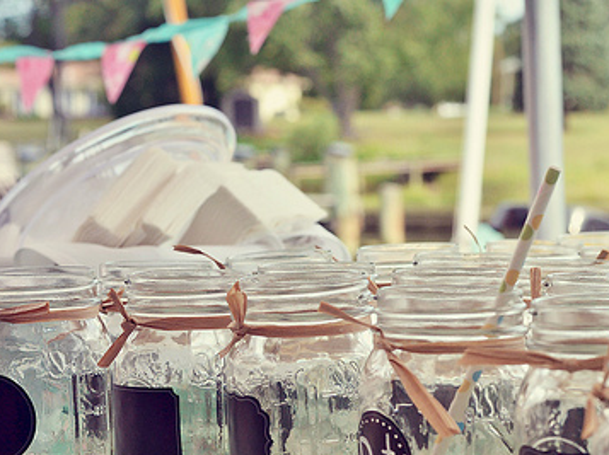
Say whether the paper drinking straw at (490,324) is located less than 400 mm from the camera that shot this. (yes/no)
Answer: no
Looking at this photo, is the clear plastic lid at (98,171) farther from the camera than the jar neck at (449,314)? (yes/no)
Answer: yes
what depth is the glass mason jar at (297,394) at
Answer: 789 mm
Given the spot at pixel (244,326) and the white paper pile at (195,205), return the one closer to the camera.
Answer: the spot at pixel (244,326)
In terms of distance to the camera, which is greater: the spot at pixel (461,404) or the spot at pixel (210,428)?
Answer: the spot at pixel (210,428)
